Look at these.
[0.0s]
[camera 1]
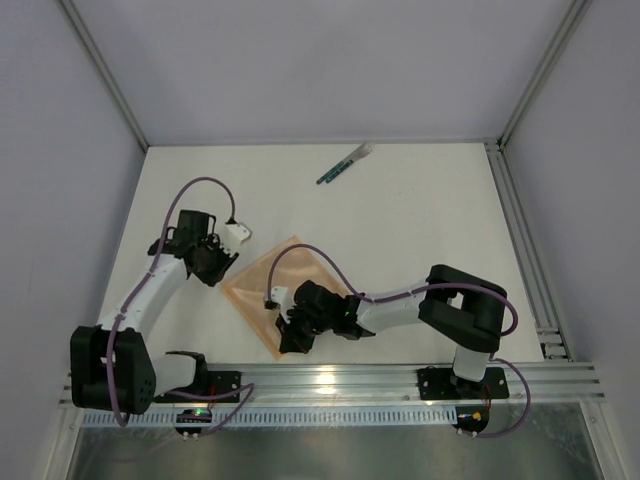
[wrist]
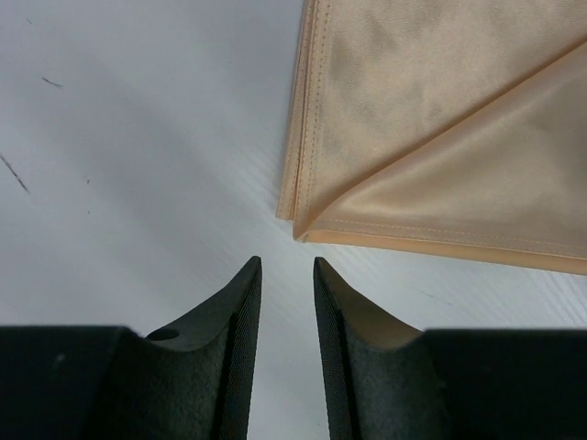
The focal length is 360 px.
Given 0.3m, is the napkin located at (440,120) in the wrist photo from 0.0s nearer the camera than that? Yes
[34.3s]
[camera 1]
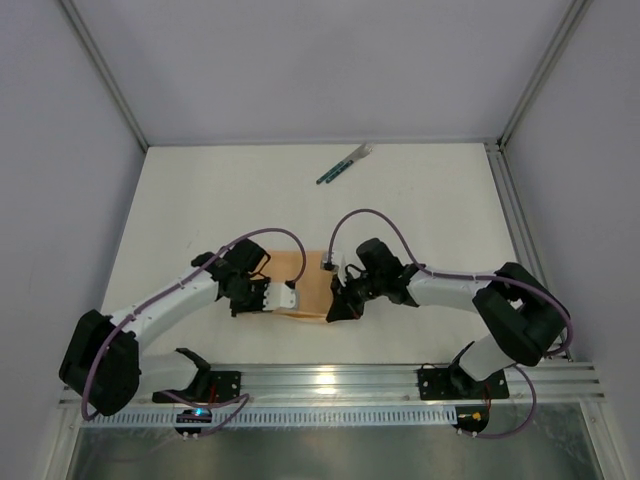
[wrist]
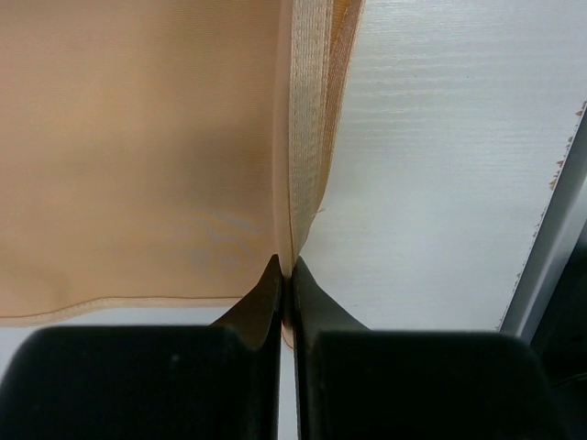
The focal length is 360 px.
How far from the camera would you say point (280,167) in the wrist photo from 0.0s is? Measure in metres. ~0.197m
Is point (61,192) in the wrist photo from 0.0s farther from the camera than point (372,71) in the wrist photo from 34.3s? Yes
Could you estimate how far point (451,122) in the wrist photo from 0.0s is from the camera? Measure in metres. ~0.178m
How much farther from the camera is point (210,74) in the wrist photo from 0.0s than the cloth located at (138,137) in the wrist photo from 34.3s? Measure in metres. 0.025m
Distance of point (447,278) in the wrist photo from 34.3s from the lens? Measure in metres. ~0.193m
